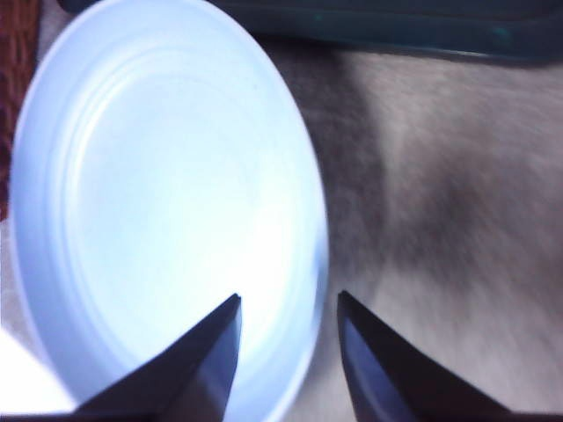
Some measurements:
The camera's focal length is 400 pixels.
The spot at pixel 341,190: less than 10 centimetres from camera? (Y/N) N
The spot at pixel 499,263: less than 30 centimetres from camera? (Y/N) Y
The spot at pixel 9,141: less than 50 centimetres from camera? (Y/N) Y
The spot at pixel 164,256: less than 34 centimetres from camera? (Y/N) Y
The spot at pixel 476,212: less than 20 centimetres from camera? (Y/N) Y
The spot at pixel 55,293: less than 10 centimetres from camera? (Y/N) N
